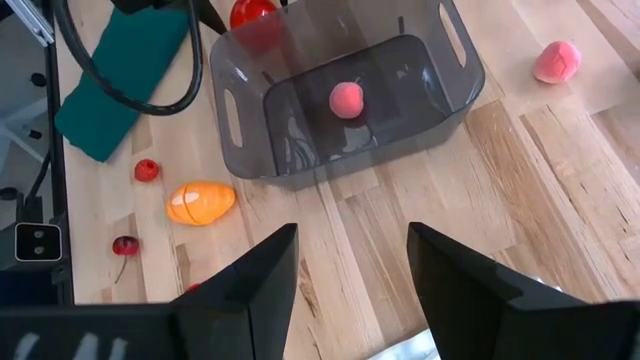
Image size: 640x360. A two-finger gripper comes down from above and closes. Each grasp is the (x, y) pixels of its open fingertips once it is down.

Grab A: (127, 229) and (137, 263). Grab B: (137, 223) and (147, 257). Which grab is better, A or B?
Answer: A

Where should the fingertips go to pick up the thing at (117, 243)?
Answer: [[128, 265], [135, 226]]

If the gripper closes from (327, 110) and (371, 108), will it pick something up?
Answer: Yes

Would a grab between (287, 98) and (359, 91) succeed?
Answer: No

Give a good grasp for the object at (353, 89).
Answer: [[324, 108], [375, 103]]

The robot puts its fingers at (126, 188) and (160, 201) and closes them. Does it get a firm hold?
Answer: No

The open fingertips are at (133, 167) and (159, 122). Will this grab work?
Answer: No

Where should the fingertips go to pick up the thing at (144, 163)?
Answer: [[128, 182], [173, 162]]

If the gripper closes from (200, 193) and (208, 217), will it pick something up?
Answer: No

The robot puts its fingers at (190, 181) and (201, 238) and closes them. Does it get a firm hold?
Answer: Yes

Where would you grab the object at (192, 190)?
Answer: [[198, 173], [213, 238]]

